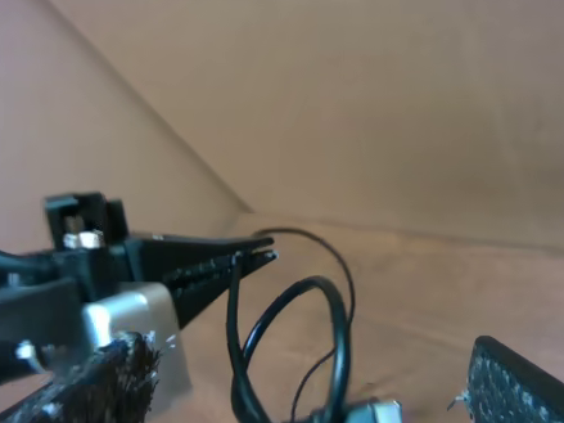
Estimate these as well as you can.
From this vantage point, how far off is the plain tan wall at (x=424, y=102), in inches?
17.8 inches
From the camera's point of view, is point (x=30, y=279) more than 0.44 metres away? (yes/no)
No
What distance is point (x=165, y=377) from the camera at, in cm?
13.9 centimetres
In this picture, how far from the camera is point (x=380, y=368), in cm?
59.3 centimetres
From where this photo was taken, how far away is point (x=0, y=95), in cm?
78.1 centimetres
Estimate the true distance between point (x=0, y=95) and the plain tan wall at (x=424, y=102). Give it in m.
0.745 metres
